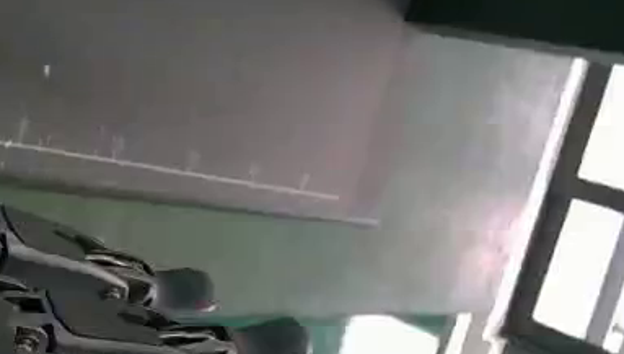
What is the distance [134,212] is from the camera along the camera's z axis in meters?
0.338

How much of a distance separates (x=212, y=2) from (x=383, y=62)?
5.78 inches

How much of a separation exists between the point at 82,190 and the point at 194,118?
0.065 meters

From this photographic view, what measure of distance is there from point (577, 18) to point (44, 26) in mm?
266

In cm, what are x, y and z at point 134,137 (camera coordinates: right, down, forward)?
(-8.1, -1.8, 31.7)

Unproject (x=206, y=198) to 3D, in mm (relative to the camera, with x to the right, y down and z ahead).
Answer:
(-55, 11, 361)

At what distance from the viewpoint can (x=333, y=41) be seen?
15.79 inches

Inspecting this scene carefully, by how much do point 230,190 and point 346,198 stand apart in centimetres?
10.4

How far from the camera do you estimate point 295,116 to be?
1.294ft

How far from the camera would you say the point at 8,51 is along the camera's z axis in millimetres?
263

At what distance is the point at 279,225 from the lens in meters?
0.421

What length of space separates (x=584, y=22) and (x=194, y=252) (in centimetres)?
23.8

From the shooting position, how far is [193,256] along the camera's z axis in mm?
374

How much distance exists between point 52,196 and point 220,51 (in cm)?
10.5

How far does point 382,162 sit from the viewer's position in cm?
47.4

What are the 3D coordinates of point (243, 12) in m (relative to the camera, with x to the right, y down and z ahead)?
(-0.034, -0.081, 0.346)

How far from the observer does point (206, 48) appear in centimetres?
33.5

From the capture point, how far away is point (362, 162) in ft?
1.496
